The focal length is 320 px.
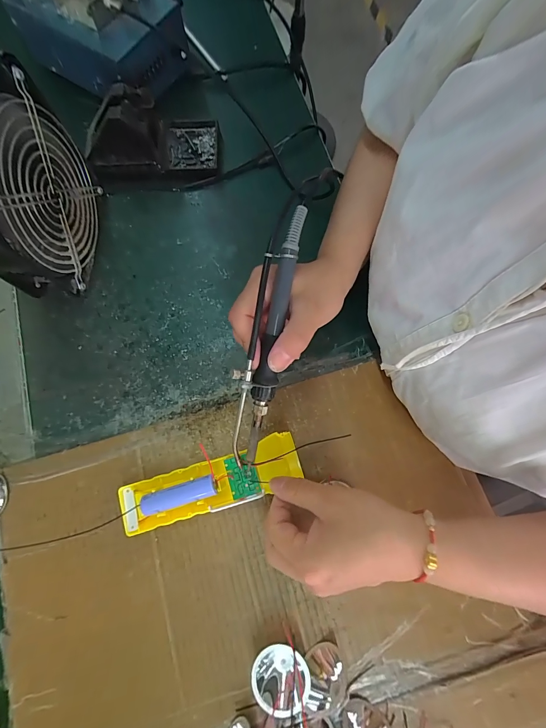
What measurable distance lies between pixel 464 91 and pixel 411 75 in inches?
2.51

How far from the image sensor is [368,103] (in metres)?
0.272

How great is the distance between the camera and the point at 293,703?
9.30 inches

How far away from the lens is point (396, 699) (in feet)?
0.815

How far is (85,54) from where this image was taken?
300mm

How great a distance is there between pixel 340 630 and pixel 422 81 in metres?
0.418

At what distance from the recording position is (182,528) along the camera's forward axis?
0.288 metres

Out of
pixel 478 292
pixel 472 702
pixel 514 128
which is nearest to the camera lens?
pixel 514 128

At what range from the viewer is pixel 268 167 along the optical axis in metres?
0.386

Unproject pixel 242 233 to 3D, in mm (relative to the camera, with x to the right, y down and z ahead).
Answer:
(-35, -149, 365)

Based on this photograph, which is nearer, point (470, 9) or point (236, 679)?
point (470, 9)

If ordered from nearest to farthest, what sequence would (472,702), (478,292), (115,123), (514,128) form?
(514,128) → (478,292) → (472,702) → (115,123)

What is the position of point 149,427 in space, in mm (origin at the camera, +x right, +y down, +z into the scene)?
(-119, 62, 309)

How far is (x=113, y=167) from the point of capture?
352 mm

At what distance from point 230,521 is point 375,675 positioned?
0.165m

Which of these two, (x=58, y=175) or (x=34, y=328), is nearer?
(x=58, y=175)

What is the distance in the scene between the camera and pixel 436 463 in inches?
11.71

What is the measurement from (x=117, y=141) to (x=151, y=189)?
54 millimetres

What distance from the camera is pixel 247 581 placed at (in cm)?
27.9

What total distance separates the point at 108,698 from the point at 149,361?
27.9 centimetres

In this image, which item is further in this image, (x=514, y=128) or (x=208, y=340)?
(x=208, y=340)

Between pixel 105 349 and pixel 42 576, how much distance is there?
0.206 m

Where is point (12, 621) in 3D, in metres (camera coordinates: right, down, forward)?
(-0.215, 0.213, 0.264)
